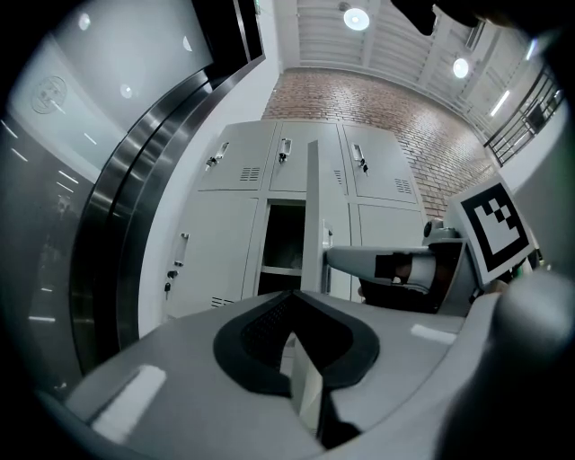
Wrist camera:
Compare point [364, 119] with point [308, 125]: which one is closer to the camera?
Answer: Point [308, 125], by the look of it.
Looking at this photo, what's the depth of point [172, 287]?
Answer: Around 333 mm.
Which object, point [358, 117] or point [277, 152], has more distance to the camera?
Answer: Looks like point [358, 117].
